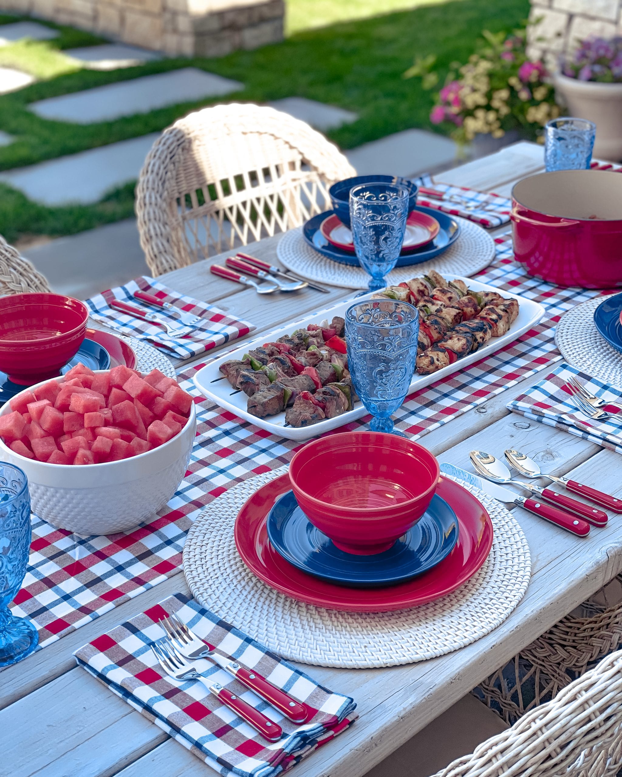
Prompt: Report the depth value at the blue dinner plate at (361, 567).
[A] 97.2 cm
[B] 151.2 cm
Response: [B]

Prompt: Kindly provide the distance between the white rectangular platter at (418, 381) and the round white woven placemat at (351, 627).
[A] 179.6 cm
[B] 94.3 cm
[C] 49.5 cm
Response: [C]

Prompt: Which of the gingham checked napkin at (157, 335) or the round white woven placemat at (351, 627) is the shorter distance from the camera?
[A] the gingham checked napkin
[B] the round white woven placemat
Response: [B]

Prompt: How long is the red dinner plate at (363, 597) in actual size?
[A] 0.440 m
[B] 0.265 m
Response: [B]

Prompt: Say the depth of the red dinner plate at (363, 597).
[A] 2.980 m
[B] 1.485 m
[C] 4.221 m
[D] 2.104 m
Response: [B]

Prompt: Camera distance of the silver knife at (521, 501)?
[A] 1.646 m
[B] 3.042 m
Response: [A]

